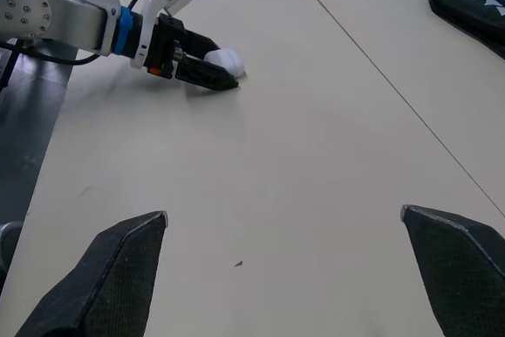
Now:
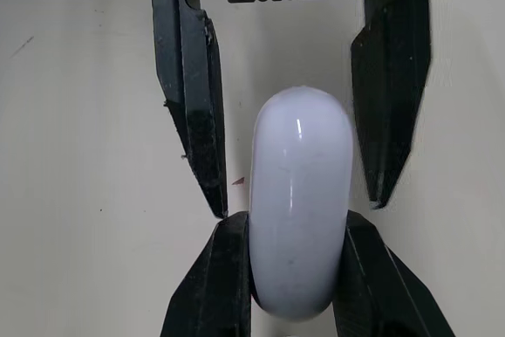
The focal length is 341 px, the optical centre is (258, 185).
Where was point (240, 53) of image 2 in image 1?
[230, 189]
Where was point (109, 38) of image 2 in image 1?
[142, 188]
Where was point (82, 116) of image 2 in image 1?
hidden
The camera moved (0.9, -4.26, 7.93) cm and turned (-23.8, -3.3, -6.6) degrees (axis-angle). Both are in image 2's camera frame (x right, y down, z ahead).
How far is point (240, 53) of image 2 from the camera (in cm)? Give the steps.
Same point in image 1: (230, 189)
Lens distortion: small
Without the rotation = (230, 189) rotated by (23.8, 3.3, 6.6) degrees = (257, 37)
Parallax in x = 257 - 240 = 17 px
Pixels from centre = 257 - 258 = -1 px
Depth = (focal length * move right - pixels from centre * move ahead) / parallax = (341 * 0.9 - (-1) * 7.93) / 17 = (306.9 - (-7.93)) / 17 = 314.83 / 17 = 18.5 cm
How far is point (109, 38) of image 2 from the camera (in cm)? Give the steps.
Same point in image 1: (142, 188)
Lens distortion: small
Without the rotation = (142, 188) rotated by (23.8, 3.3, 6.6) degrees = (163, 26)
Parallax in x = 163 - 109 = 54 px
Pixels from centre = 163 - 258 = -95 px
Depth = (focal length * move right - pixels from centre * move ahead) / parallax = (341 * 0.9 - (-95) * 7.93) / 54 = (306.9 - (-753.35)) / 54 = 1060.25 / 54 = 19.6 cm
